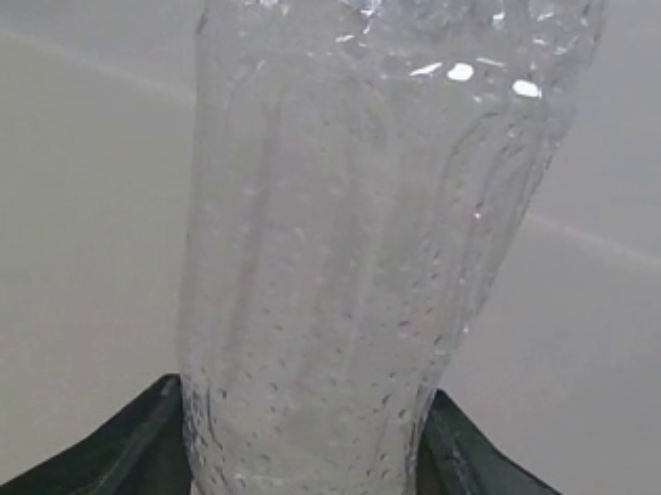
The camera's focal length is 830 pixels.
depth check: the point at (466, 395) vs the point at (313, 76), which is farther
Answer:
That's the point at (466, 395).
Distance from the point at (372, 179) to the point at (466, 395)? Round it.
Answer:
Roughly 17 inches in a straight line.
Which is at less depth: the point at (372, 179) or the point at (80, 313)?
Answer:
The closer one is the point at (372, 179).
Camera-to-point at (456, 227) range? Round it.
Answer:
6 inches or so.
Could you work out the distance between the point at (450, 179) and the point at (80, 313)? Round it.
Answer:
I'd say 21 inches.
Depth to the point at (450, 179), please. Round it.
Answer:
Roughly 6 inches.
Length of the straight line joining the point at (347, 374) and the point at (313, 76)? Round it.
Answer:
Close to 2 inches.
Depth to the point at (347, 374), please. Round it.
Answer:
Close to 6 inches.
